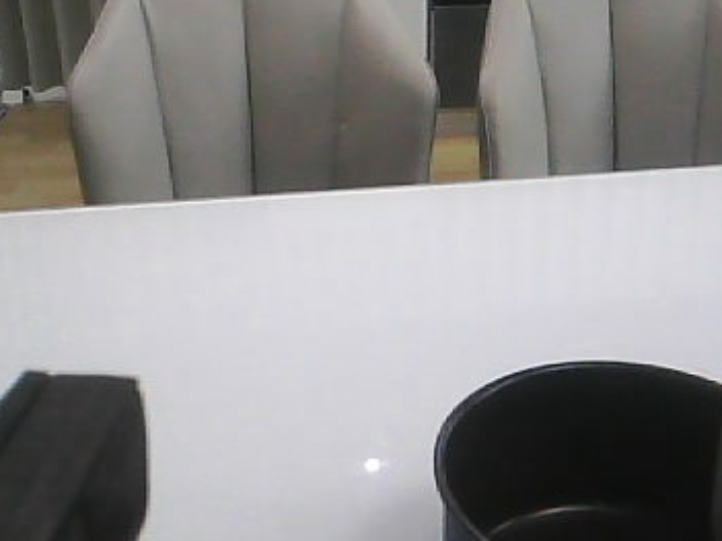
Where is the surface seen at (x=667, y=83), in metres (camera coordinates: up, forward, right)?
(0.271, 1.427, 0.445)

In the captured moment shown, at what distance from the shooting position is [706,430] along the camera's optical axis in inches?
18.76

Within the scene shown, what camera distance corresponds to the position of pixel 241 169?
1420 mm

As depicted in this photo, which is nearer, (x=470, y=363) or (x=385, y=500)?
(x=385, y=500)

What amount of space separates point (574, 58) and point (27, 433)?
1392mm

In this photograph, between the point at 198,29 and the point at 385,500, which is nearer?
the point at 385,500

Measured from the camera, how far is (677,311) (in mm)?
736

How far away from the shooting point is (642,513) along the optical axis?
51.7 centimetres

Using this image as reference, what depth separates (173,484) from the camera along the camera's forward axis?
22.38 inches

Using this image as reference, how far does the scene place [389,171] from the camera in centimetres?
136.4

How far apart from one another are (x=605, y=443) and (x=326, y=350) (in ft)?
0.805

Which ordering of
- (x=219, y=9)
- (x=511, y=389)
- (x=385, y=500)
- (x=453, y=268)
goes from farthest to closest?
(x=219, y=9) > (x=453, y=268) > (x=385, y=500) > (x=511, y=389)

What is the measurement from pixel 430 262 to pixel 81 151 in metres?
0.628

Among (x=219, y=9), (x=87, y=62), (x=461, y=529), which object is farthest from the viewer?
(x=219, y=9)

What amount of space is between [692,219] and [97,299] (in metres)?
0.515

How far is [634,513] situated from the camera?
1.705 feet

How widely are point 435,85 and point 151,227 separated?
1.824 feet

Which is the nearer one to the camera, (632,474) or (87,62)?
(632,474)

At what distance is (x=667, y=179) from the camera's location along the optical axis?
991mm

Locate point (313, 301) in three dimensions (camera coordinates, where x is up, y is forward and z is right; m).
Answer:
(-0.023, 0.766, -0.035)

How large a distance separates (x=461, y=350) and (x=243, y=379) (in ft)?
0.486

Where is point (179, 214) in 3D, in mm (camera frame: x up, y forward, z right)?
(51, 928, -163)

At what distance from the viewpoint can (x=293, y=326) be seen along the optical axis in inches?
28.73
